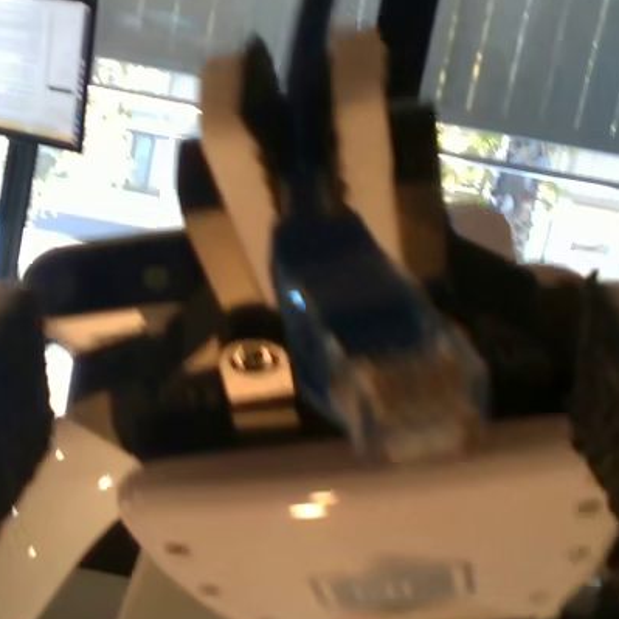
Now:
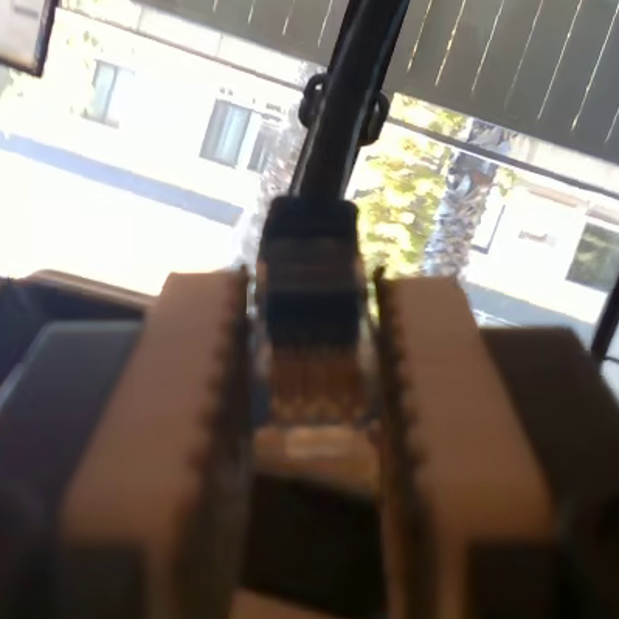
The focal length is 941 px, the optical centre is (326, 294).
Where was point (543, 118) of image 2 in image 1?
[581, 127]
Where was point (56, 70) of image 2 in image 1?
[95, 146]
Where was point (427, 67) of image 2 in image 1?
[456, 94]
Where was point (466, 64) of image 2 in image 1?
[495, 84]
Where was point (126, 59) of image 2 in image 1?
[161, 126]
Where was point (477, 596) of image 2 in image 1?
on the gripper
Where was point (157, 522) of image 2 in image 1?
on the gripper
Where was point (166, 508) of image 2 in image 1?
on the gripper
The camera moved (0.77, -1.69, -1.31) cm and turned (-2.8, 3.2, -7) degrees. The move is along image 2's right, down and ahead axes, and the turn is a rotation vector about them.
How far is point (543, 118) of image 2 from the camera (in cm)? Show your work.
In image 1: (581, 127)
Lens distortion: small
Without the rotation = (581, 127) rotated by (2.8, -3.2, 7) degrees = (549, 111)
Parallax in y = 111 - 118 = -7 px, too small to triangulate
Depth ~ 265.8 cm
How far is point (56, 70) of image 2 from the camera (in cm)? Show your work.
In image 1: (95, 146)
Lens distortion: small
Without the rotation = (95, 146) rotated by (2.8, -3.2, 7) degrees = (59, 65)
Parallax in y = 65 - 70 = -5 px, too small to triangulate
Depth ~ 282.1 cm
